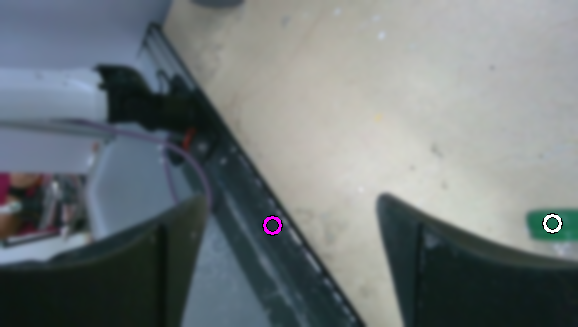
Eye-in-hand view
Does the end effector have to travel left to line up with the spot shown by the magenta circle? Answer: yes
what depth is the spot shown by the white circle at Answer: Close to 182 millimeters.
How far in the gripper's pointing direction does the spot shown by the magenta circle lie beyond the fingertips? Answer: Something like 106 millimeters.
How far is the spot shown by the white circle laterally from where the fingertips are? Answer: It's 163 millimeters to the right.
